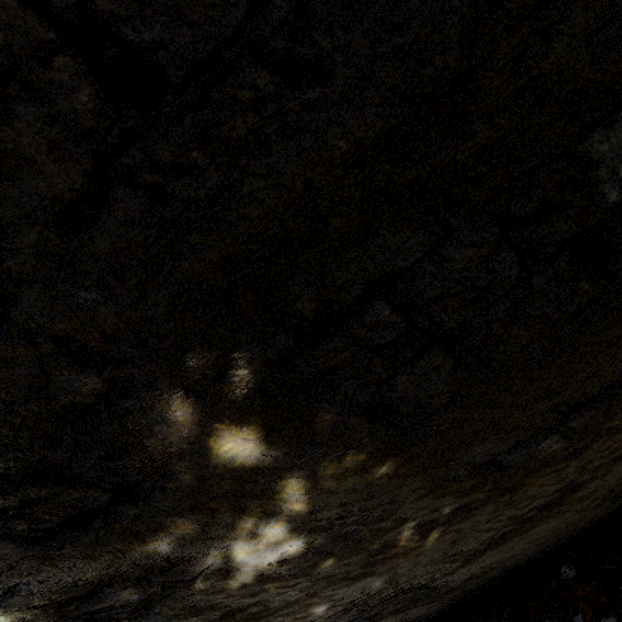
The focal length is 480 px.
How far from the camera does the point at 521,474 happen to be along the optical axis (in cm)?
291

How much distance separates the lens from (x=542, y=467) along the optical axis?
115 inches

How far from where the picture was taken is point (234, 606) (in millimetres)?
3068

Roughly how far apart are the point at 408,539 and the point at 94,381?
245cm

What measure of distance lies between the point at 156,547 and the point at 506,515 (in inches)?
93.4

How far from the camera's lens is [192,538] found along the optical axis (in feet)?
7.60

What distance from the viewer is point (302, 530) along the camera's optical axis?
102 inches

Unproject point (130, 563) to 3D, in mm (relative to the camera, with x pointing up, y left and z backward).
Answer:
(-1193, 842, -2323)

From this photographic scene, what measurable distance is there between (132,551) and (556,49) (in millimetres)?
2493

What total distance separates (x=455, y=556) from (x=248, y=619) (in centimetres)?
158

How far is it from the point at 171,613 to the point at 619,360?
2.83 meters

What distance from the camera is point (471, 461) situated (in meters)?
2.59

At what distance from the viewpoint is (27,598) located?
7.56ft

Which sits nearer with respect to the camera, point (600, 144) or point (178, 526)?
point (600, 144)

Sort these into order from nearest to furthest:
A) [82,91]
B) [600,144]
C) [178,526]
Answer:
[82,91]
[600,144]
[178,526]

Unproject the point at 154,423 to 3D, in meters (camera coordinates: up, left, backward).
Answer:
(-0.39, 0.53, -1.69)

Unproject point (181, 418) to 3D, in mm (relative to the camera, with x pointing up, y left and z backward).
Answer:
(-379, 446, -1712)

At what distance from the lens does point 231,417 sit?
178cm

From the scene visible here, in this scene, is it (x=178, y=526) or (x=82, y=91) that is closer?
(x=82, y=91)

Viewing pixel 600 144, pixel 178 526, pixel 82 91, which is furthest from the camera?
pixel 178 526

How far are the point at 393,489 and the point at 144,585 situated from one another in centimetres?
138

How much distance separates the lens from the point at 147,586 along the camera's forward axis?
2.56 metres
